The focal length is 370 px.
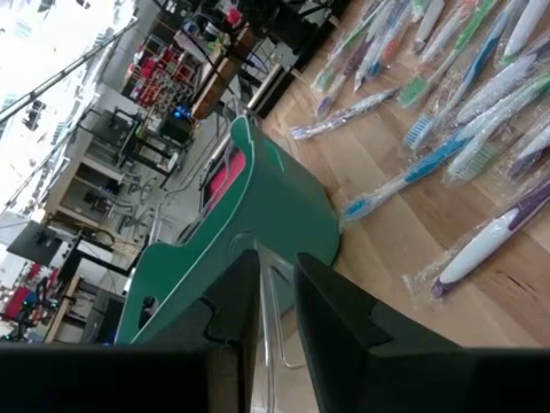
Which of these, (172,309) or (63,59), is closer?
(172,309)

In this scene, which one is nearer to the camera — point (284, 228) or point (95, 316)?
point (284, 228)

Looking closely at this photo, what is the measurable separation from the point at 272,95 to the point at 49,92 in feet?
13.053

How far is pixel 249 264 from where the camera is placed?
9.4cm

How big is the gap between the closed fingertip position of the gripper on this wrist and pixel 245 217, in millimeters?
181

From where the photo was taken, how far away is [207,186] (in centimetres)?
80.8

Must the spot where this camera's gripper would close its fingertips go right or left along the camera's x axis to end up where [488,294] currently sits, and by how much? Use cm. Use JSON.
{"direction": "right", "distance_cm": 12.1}

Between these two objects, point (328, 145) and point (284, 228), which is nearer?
point (284, 228)

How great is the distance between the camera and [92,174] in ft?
13.158

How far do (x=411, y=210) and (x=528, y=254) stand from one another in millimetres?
96

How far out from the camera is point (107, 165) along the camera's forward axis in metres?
4.092

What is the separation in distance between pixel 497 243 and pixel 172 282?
40.0cm

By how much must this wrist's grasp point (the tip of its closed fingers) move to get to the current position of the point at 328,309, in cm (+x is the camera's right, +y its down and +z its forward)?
(0.9, 0.1, -3.4)

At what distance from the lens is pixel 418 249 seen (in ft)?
0.916

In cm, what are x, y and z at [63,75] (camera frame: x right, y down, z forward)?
(-227.9, -141.5, 381.2)

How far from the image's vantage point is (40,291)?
10.585ft

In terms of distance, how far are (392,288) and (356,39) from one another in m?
0.411

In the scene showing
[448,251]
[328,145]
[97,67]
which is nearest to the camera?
[448,251]

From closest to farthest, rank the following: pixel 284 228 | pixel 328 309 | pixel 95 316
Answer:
pixel 328 309 < pixel 284 228 < pixel 95 316

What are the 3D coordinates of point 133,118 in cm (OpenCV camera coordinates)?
(-163.1, -100.8, 415.0)

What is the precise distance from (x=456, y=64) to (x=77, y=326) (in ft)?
12.373

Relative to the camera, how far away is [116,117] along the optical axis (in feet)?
13.438

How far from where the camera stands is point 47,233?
334.6cm

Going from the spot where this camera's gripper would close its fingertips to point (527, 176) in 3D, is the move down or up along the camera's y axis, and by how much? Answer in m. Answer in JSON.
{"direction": "up", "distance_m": 0.038}

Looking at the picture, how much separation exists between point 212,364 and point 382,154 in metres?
0.361

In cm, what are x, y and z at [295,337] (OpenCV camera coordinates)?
(1.8, 12.2, 34.6)

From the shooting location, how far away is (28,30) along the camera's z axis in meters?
3.575
